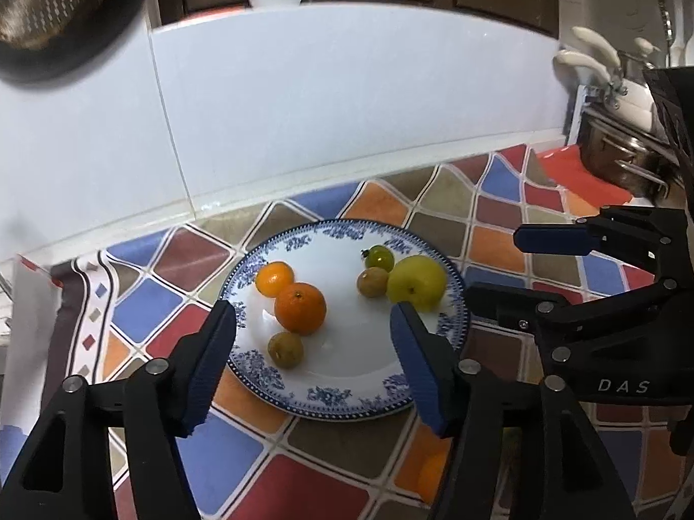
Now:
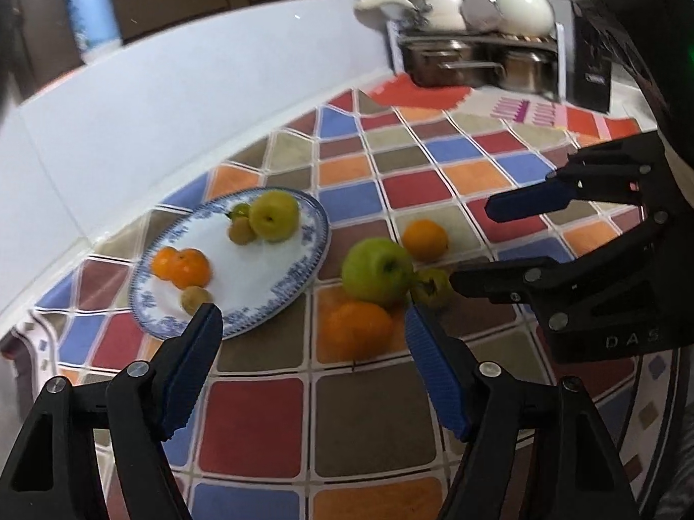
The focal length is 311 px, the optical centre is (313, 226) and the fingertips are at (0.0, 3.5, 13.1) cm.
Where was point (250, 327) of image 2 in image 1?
[345, 420]
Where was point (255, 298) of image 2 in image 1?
[362, 383]
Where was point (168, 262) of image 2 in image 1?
[278, 283]
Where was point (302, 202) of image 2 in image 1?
[450, 278]
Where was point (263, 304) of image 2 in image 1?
[369, 398]
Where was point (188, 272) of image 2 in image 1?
[297, 312]
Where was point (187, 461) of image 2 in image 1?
[215, 513]
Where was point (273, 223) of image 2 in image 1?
[413, 296]
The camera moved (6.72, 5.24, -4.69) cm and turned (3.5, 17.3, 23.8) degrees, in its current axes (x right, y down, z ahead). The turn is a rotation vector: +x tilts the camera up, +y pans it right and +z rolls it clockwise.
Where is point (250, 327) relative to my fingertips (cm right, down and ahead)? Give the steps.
Match in image 1: (345, 420)
Lens distortion: too large to triangulate
Depth ≈ 21.7 cm
Right of the camera ≈ -4.6 cm
Down from the camera ≈ 7.4 cm
Offset = (right, down, depth) - fingertips = (-4.6, 7.4, 21.7) - (0.0, 3.5, 13.1) = (-4.6, 3.9, 8.6) cm
If I closed now, would that point be between the fingertips? no
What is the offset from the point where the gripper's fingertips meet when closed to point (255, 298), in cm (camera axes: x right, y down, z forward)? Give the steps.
Match in image 1: (362, 383)
Lens distortion: too large to triangulate
Depth ≈ 24.8 cm
Right of the camera ≈ -4.8 cm
Down from the camera ≈ 5.9 cm
Offset = (right, down, depth) - fingertips = (-4.8, 5.9, 24.8) - (0.0, 3.5, 13.1) = (-4.8, 2.4, 11.7) cm
If I closed now, would that point be between the fingertips? no
